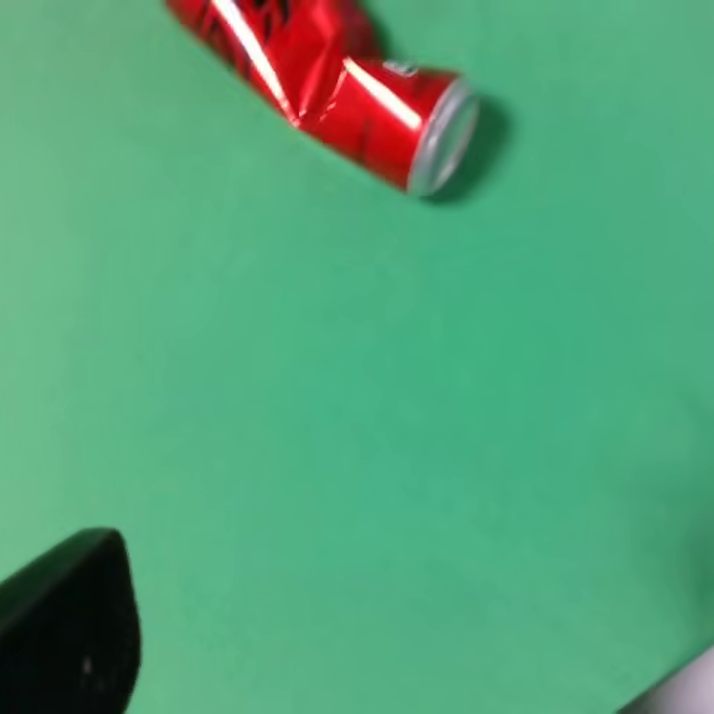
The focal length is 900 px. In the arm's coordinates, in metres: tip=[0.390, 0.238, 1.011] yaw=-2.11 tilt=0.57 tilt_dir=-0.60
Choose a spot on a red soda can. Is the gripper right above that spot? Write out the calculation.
Red soda can: pixel (397, 118)
Spot straight below the gripper: (454, 532)
Gap right in the picture ~ -0.024 m
Gap up in the picture ~ 0.172 m
Picture right, in the arm's axes = (cos(yaw), sin(yaw)) = (cos(-2.11), sin(-2.11)) = (-0.513, -0.858)
Picture up, in the arm's axes = (-sin(yaw), cos(yaw)) = (0.858, -0.513)
Move = gap right * picture right + gap up * picture up = -0.024 * (-0.513, -0.858) + 0.172 * (0.858, -0.513) = (0.160, -0.068) m
Target = tip + move = (0.390, 0.238) + (0.160, -0.068) = (0.550, 0.170) m
Distance to move = sqrt(0.160**2 + (-0.068)**2) = 0.174 m
Lined up (within 0.02 m)? 0.174 >= 0.02, so no
